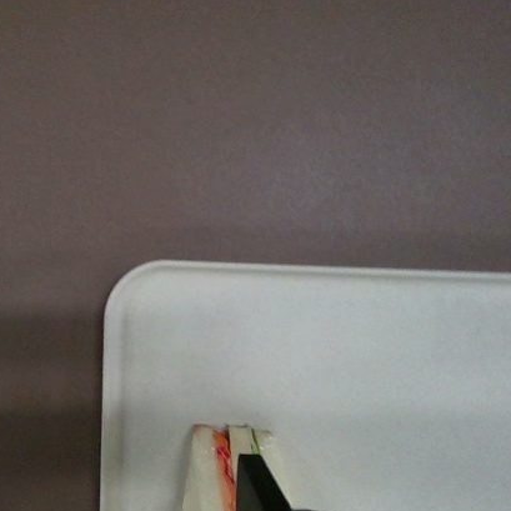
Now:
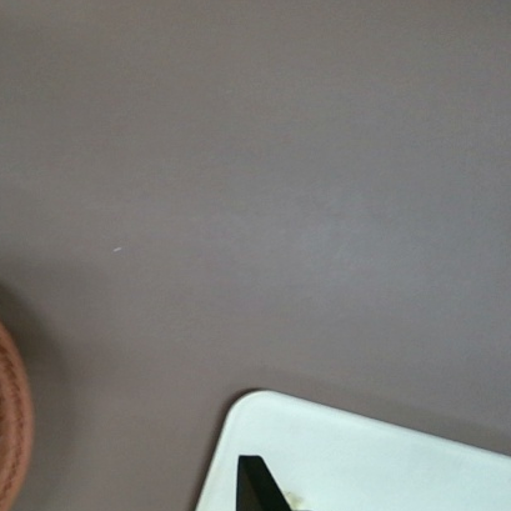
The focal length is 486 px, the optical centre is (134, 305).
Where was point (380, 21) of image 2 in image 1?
out of view
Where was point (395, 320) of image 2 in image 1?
[343, 93]
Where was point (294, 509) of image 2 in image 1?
[259, 446]
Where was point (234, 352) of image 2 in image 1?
[96, 215]
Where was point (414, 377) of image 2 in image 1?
[403, 183]
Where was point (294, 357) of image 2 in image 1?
[192, 199]
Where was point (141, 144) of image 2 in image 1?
out of view
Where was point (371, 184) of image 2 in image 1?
out of view
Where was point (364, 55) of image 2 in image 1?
out of view
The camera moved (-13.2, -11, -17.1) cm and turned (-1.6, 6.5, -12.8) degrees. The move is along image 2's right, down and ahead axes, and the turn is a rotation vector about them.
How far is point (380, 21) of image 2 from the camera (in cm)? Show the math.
In image 1: out of view, so can't triangulate
Estimated depth ~ 40.5 cm
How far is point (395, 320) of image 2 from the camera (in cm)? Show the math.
In image 1: (343, 93)
Lens distortion: small
With the camera's turn undone = (343, 93) rotated by (1.6, -6.5, 12.8) degrees = (324, 131)
Disparity in y = 131 - 320 = -189 px
Pixels from centre = 131 - 305 = -174 px
Depth = (focal length * move down - pixels from centre * move ahead) / disparity = (486 * (-11) - (-174) * (-17.1)) / (-189) = (-5346 - 2975.4) / (-189) = -8321.4 / (-189) = 44.0 cm
